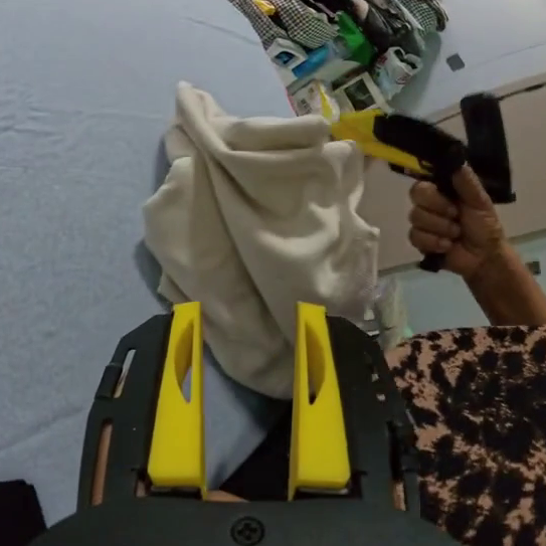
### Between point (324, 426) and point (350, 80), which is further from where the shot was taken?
Point (350, 80).

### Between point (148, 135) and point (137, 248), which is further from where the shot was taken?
Point (148, 135).

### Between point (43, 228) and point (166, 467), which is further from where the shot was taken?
Point (43, 228).

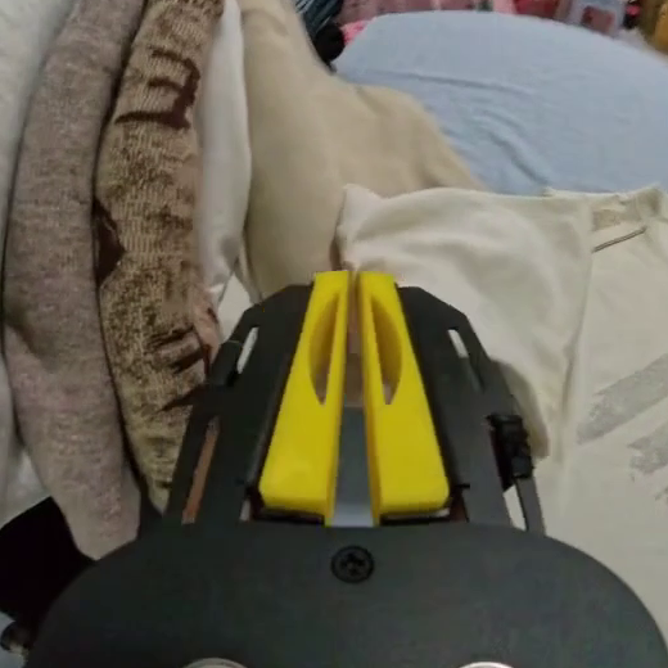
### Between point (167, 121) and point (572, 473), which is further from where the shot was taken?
Point (572, 473).

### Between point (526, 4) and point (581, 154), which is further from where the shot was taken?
Point (526, 4).

